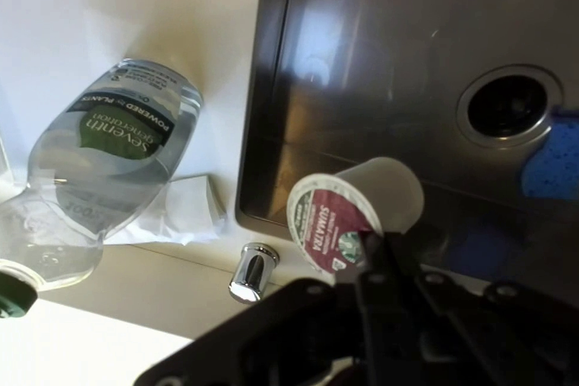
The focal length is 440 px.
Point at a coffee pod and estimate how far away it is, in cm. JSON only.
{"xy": [360, 204], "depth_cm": 16.9}
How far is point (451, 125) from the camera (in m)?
0.54
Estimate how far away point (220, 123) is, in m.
0.39
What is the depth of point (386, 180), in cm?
19.0
